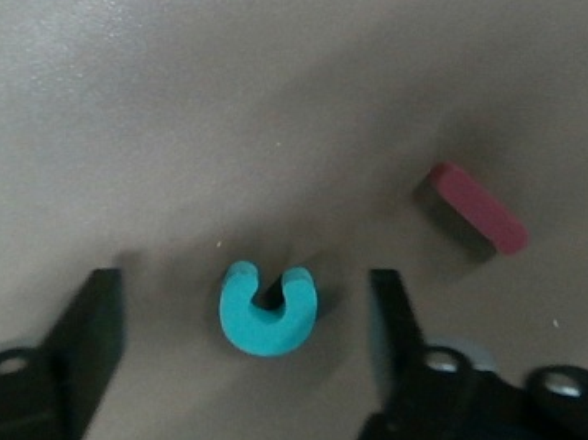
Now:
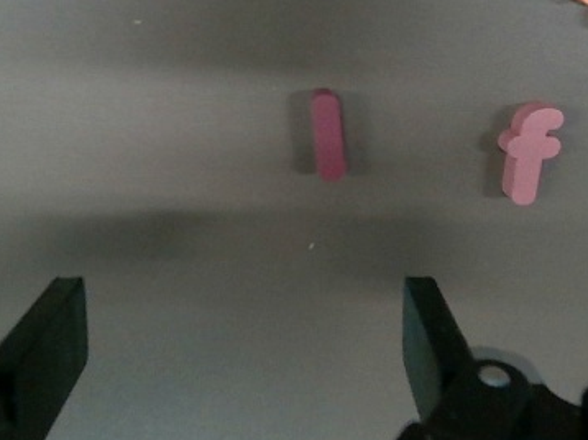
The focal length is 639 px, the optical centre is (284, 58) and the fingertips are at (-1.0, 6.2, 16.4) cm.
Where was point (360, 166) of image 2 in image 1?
[536, 209]
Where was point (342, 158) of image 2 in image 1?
[513, 219]
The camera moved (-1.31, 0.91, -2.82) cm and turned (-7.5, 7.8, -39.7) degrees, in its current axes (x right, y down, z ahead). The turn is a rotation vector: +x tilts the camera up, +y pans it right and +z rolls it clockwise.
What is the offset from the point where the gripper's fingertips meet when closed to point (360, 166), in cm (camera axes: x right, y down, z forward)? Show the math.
In image 1: (536, 209)
Lens distortion: small
With the camera's turn undone = (536, 209) rotated by (7.5, -7.8, 39.7) degrees = (324, 215)
Disparity in y = 215 - 166 = 49 px
Pixels from centre = 215 - 58 = 157 px
Depth = (focal length · move down - pixels from centre · move ahead) / disparity = (639 · 0.91 - 157 · (-2.82)) / 49 = (581.49 - (-442.74)) / 49 = 1024.23 / 49 = 20.9 cm
Right of the camera = (x - centre x) · depth / focal length = (360 - 284) · 20.9 / 639 = 2.5 cm
Down from the camera = (y - centre y) · depth / focal length = (166 - 58) · 20.9 / 639 = 3.5 cm
Offset = (right, down, depth) - fingertips = (2.5, 3.5, 20.9) - (-1.0, 6.2, 16.4) = (3.5, -2.7, 4.5) cm
Would closing now pinch that exact spot? no
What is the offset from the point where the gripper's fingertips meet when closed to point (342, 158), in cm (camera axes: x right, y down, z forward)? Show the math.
In image 1: (513, 219)
Lens distortion: small
With the camera's turn undone = (513, 219) rotated by (7.5, -7.8, 39.7) degrees = (302, 209)
Disparity in y = 209 - 158 = 51 px
Pixels from centre = 209 - 58 = 151 px
Depth = (focal length · move down - pixels from centre · move ahead) / disparity = (639 · 0.91 - 151 · (-2.82)) / 51 = (581.49 - (-425.82)) / 51 = 1007.31 / 51 = 19.8 cm
Right of the camera = (x - centre x) · depth / focal length = (342 - 284) · 19.8 / 639 = 1.8 cm
Down from the camera = (y - centre y) · depth / focal length = (158 - 58) · 19.8 / 639 = 3.1 cm
Offset = (right, down, depth) - fingertips = (1.8, 3.1, 19.8) - (-1.0, 6.2, 16.4) = (2.8, -3.1, 3.4) cm
Would closing now pinch that exact spot? no
